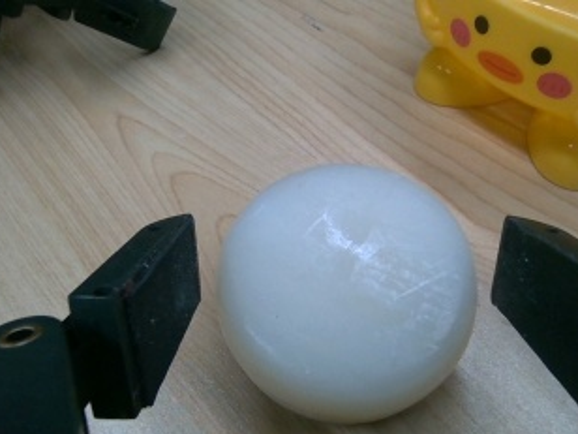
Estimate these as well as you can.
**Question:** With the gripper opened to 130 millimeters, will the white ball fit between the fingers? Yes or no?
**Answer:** yes

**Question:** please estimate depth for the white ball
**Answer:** about 81 millimeters

